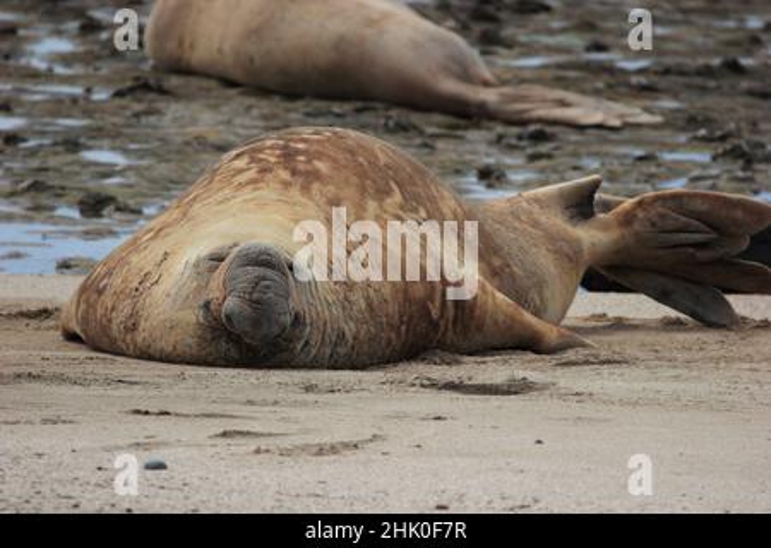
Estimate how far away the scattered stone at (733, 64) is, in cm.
1425.8
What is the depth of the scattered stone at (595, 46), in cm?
1506.2
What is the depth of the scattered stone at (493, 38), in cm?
1524.2
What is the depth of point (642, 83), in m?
13.81
